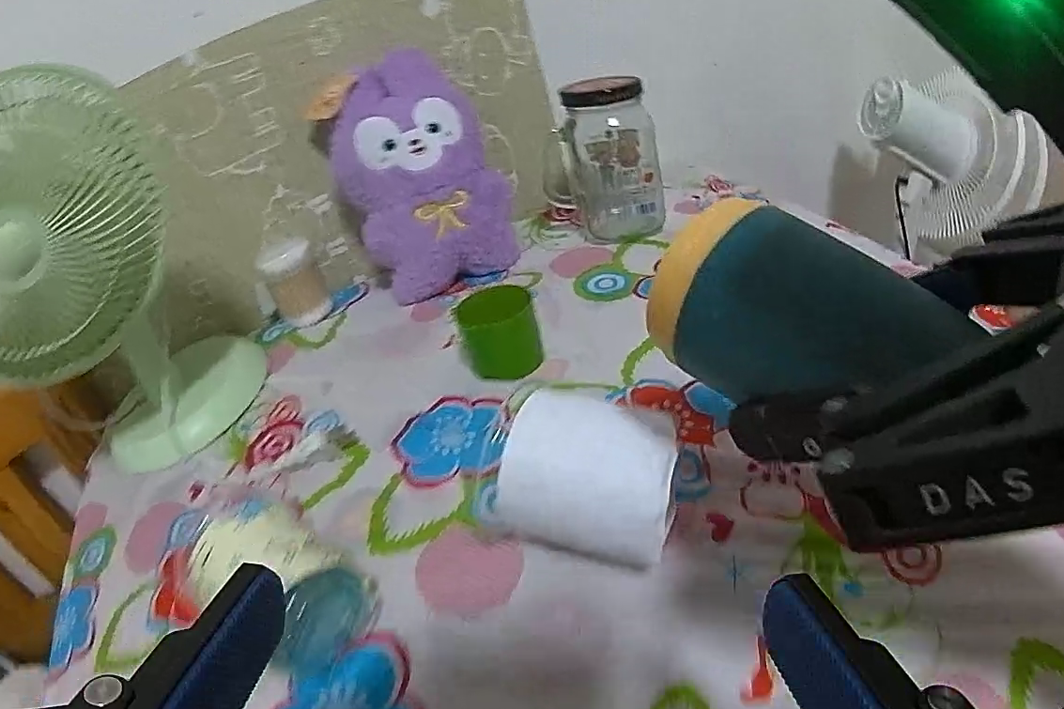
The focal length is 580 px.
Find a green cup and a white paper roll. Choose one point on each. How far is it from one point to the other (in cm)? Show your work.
Green cup: pixel (499, 331), depth ≈ 35.5 cm
White paper roll: pixel (591, 482), depth ≈ 22.5 cm
Offset in the image plane ≈ 8.5 cm
Depth offset = 35.5 − 22.5 = 13.0 cm
Straight-line distance = √(offset in the image plane² + depth offset²) = √(8.5² + 13.0²) = 15.5 cm
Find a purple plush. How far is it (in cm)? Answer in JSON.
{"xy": [425, 171], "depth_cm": 44.3}
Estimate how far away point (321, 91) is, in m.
0.448
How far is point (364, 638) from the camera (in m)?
0.251
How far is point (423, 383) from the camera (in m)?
0.400
